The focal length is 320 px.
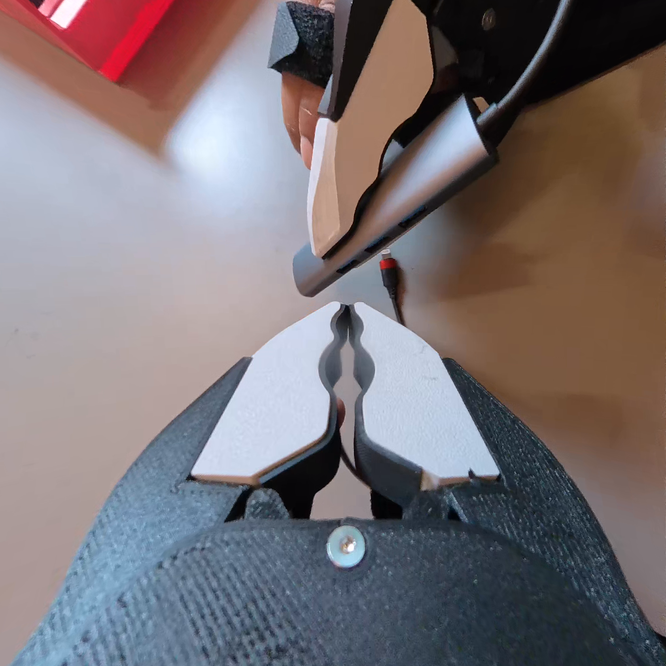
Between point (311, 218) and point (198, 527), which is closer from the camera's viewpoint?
point (198, 527)

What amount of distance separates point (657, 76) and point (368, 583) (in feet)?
1.090

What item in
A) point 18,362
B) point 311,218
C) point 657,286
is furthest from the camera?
point 18,362

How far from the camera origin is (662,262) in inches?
7.54

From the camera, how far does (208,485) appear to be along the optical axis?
0.064m

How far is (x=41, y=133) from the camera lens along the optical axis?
0.256 m

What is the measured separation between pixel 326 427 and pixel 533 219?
0.212 m

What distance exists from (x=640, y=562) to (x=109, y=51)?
466 mm

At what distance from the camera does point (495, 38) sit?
11.2cm

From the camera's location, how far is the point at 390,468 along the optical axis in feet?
0.223

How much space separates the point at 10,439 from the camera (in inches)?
9.61

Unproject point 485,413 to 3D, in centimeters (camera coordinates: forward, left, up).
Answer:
(7.6, -3.8, -2.0)

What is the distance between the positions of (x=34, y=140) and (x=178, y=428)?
0.316 m

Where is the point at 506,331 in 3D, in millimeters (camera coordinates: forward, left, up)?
(203, -114, 1)

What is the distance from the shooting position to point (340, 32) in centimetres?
9.9

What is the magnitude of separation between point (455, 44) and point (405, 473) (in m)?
0.152

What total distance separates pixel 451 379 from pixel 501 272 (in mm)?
153

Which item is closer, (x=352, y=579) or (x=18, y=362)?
(x=352, y=579)

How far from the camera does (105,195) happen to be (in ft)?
0.808

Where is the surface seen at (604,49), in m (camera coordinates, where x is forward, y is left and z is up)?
(0.191, -0.173, 0.180)

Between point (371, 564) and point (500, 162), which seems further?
point (500, 162)

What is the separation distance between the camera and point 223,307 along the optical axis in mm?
230

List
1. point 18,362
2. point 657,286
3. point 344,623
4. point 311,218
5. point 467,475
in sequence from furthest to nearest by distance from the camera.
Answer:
point 18,362 > point 657,286 > point 311,218 > point 467,475 > point 344,623
